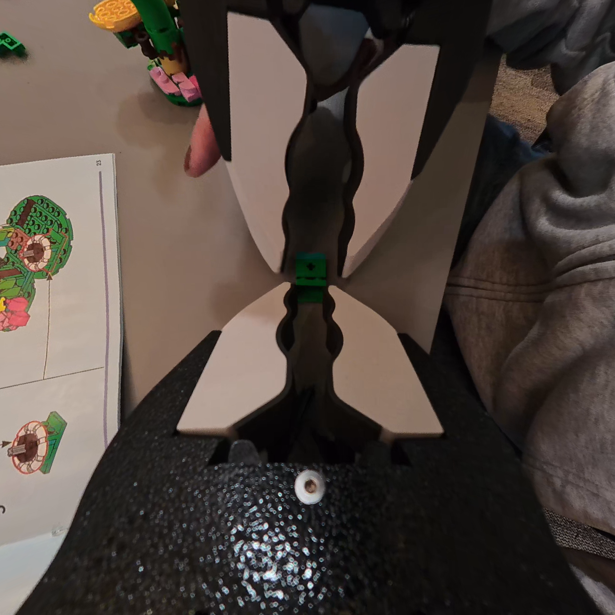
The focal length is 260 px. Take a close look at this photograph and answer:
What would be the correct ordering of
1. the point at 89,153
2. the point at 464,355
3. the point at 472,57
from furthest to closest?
the point at 464,355 > the point at 89,153 > the point at 472,57

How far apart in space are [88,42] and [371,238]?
0.786 feet

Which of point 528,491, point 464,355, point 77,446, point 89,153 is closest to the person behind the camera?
point 528,491

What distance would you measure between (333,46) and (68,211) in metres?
0.16

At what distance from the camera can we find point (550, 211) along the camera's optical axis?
0.17 m

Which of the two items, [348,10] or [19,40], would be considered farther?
[19,40]

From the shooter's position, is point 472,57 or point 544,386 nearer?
point 472,57

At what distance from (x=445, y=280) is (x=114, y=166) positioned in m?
0.21

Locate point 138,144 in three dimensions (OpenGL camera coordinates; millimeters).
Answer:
(-106, 102, -161)

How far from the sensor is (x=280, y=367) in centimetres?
8.0

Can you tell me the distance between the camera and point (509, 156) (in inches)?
12.17

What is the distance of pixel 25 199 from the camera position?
148 mm

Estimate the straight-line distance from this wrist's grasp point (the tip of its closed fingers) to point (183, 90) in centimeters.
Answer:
15.0

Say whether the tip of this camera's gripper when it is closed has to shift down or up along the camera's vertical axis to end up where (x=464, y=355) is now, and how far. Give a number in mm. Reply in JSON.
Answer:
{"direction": "down", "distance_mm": 52}

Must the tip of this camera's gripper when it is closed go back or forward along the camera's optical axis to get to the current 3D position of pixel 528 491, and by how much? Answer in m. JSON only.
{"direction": "back", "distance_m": 0.091}

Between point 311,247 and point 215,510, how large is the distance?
5.14 inches

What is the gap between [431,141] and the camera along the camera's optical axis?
0.10 meters

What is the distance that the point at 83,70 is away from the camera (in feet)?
0.56

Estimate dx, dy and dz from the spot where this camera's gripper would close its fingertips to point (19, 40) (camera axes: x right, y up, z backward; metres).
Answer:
(-0.193, 0.170, -0.029)

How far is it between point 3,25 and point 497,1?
12.77 inches

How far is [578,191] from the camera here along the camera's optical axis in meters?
0.15

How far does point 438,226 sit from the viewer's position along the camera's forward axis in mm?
162

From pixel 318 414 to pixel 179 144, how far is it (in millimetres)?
183

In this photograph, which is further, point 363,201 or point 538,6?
point 538,6

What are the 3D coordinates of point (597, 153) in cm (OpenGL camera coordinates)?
(15.1, 8.0, -13.4)

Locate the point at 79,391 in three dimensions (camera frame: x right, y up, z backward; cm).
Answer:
(-11.1, -4.1, -12.5)

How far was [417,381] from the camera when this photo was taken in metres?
0.08
